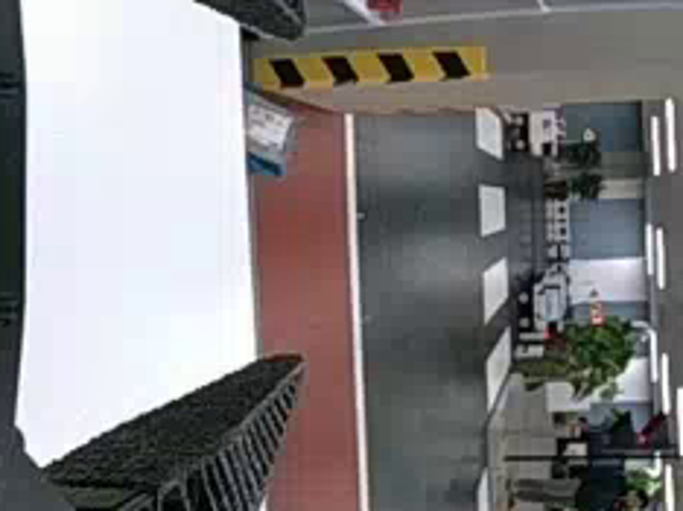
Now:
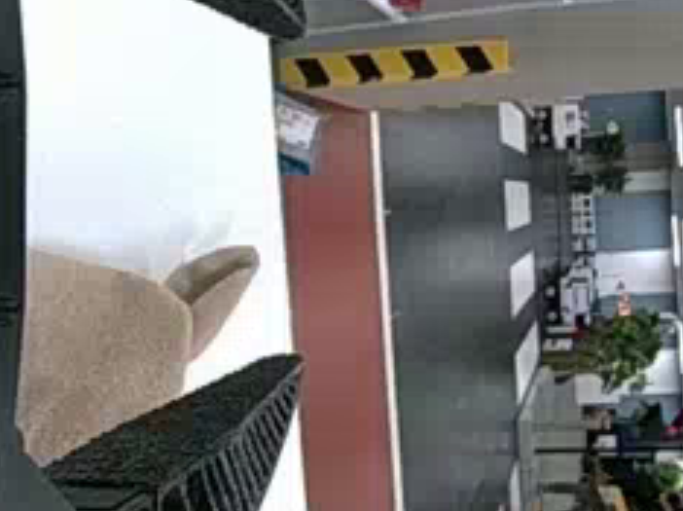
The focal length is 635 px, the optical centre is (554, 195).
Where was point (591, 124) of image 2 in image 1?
[567, 131]
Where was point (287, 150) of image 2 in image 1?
[257, 150]
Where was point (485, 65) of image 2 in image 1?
[462, 71]
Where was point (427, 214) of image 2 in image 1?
[400, 218]
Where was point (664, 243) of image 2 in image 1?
[637, 252]
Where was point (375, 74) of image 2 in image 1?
[351, 77]
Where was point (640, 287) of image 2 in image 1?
[613, 295]
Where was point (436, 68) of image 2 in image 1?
[412, 72]
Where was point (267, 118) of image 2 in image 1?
[235, 120]
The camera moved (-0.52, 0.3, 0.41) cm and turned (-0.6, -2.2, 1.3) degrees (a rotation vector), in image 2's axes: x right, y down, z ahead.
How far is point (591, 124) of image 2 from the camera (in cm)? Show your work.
Same point in image 1: (567, 131)
Lens distortion: small
Without the rotation = (567, 131) rotated by (0.6, 2.2, -1.3) degrees = (590, 124)
Parallax in x = 590 - 591 = -1 px, too small to triangulate
Estimated depth ≈ 909.5 cm
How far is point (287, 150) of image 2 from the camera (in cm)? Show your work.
Same point in image 1: (257, 150)
Lens distortion: small
Without the rotation = (257, 150) rotated by (0.6, 2.2, -1.3) degrees = (285, 151)
Parallax in x = 285 - 287 = -2 px, too small to triangulate
Estimated depth ≈ 203.1 cm
